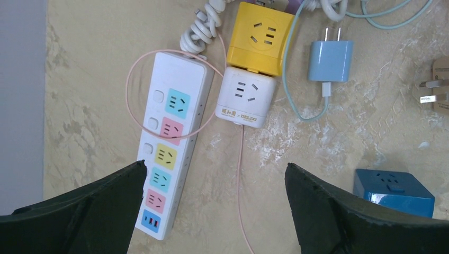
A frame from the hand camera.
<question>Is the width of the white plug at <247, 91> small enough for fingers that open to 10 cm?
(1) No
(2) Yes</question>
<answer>2</answer>
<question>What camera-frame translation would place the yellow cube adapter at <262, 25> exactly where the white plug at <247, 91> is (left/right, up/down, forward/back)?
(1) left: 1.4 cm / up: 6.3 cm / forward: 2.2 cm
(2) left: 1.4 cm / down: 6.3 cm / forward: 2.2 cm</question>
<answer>2</answer>
